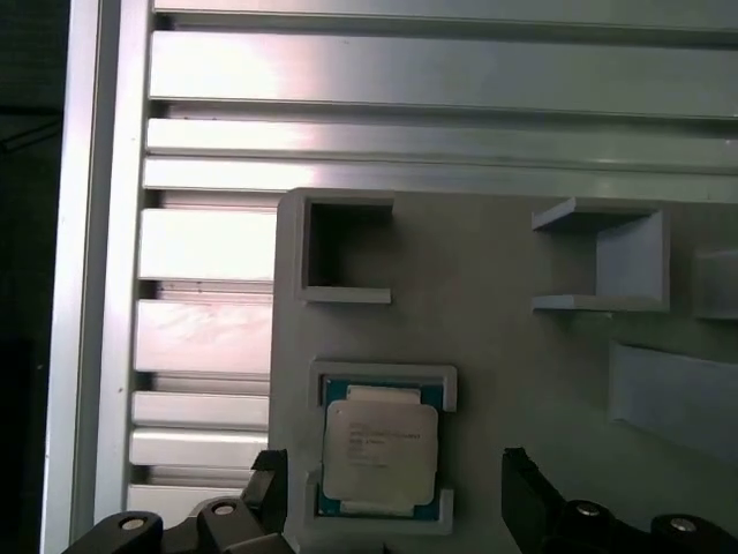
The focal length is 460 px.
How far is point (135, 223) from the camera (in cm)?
19.9
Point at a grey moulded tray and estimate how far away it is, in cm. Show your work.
Pixel: (626, 233)
Opposite edges: (600, 200), (600, 311)
Size in the image = 311 − 200 = 111 px
True size ≈ 3.7 cm
Distance = focal length × true size / size in the image = 460 × 3.7 / 111 = 15.3 cm
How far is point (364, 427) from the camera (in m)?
0.17
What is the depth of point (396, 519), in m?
0.18
